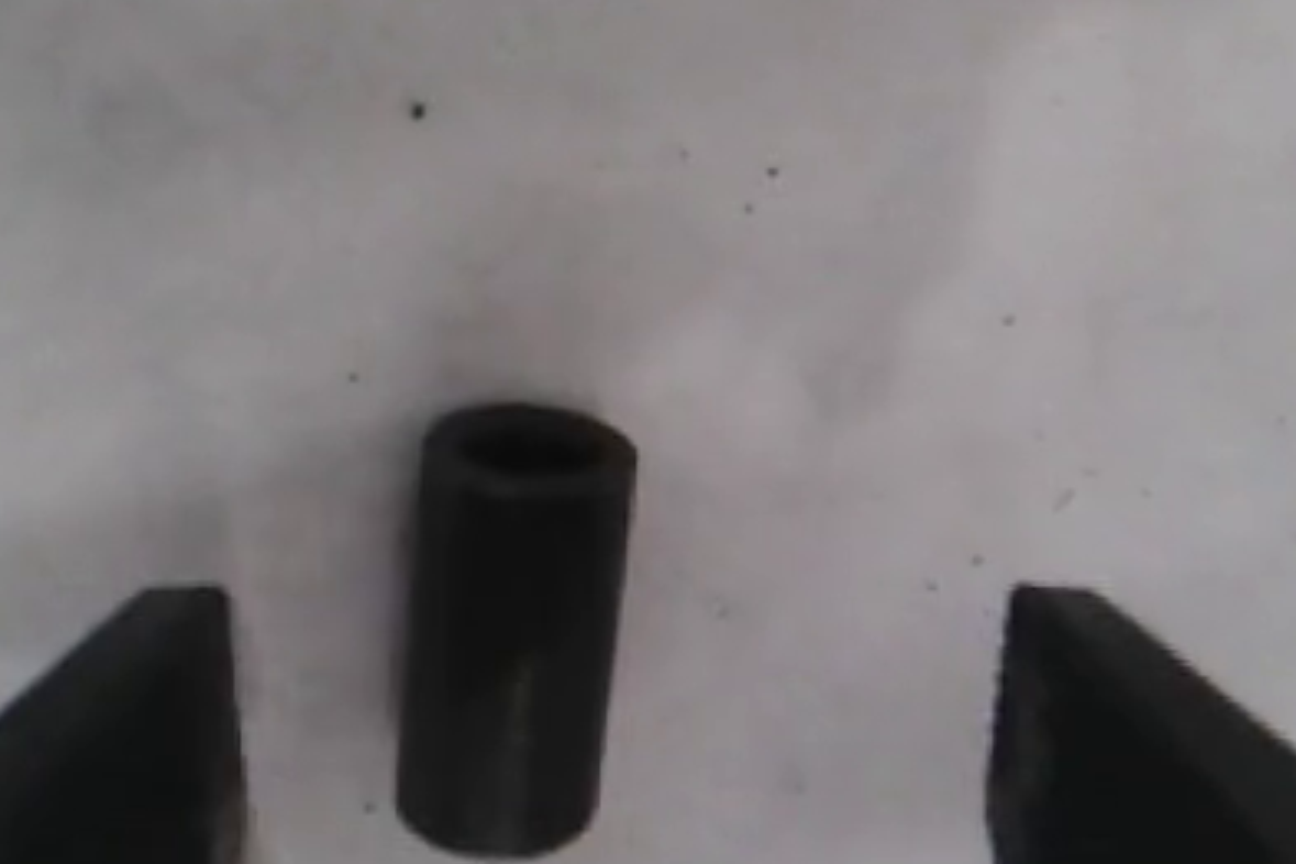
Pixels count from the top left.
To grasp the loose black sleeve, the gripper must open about 0.018 meters.
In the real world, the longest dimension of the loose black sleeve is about 0.037 meters.
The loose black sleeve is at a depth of 0.128 meters.
